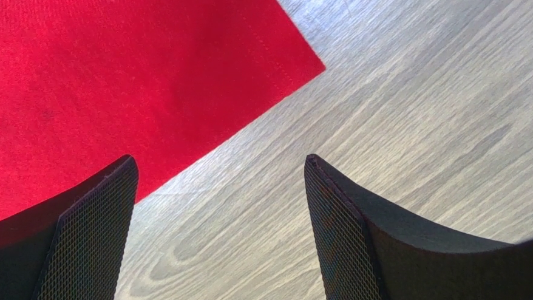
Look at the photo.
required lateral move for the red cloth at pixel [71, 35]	Left
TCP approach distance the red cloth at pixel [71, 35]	5.4cm
